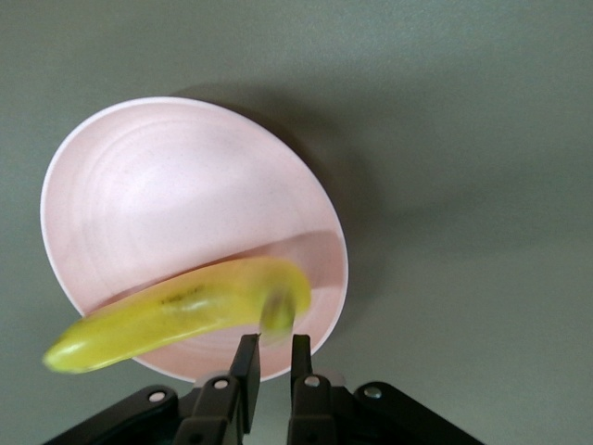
Prompt: I'm wondering how far the banana near 177,311 is from the pink plate near 168,185.
Response: 8.6 cm

Prompt: What's the camera's distance to the pink plate near 168,185?
Response: 22.6 cm

Prompt: Let me know the depth of the banana near 177,311.
Response: 17.8 cm

Prompt: How far does the camera sit from point 212,199?
Response: 22.5 cm

